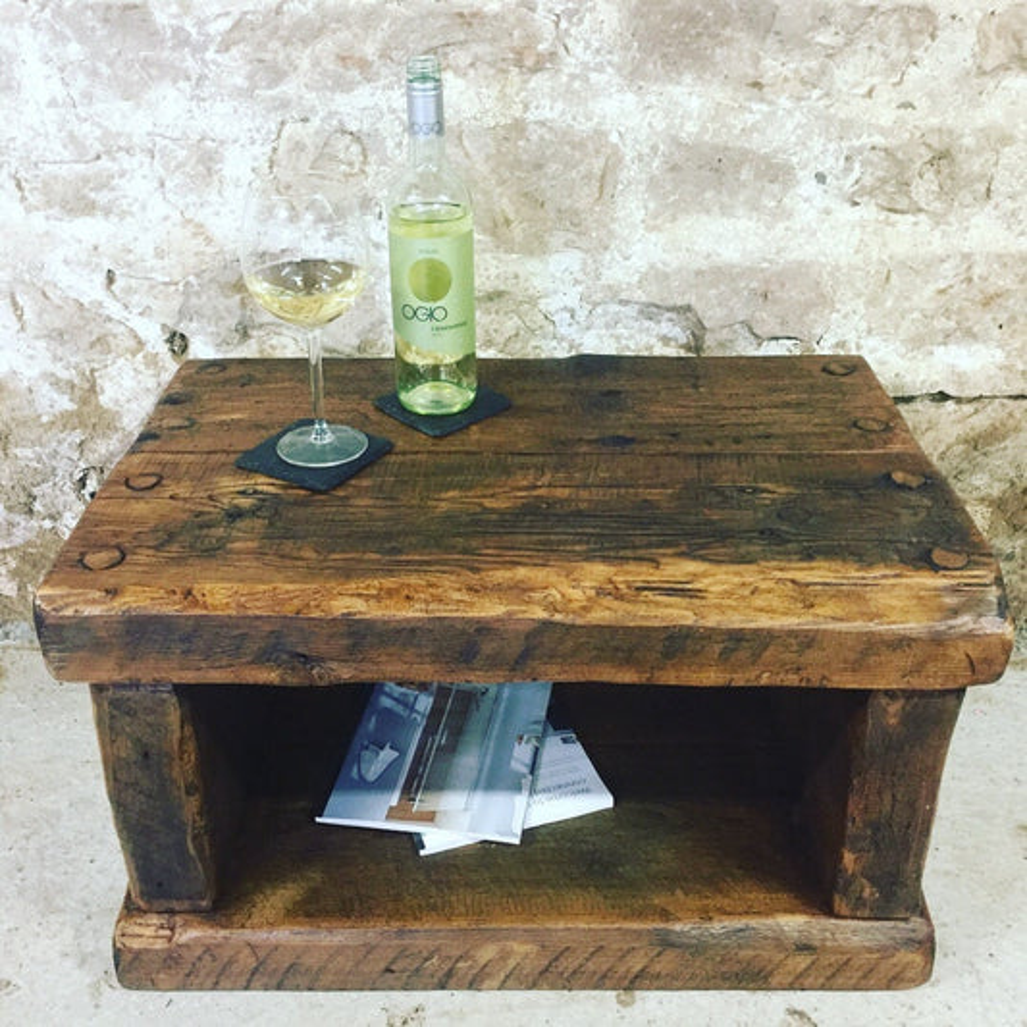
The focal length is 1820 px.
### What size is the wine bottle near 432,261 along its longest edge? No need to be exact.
0.3 m

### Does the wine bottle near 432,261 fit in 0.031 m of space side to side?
no

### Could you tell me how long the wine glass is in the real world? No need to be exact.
0.2 m

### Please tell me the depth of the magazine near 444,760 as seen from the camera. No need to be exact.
1.6 m

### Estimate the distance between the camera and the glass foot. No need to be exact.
1.5 m

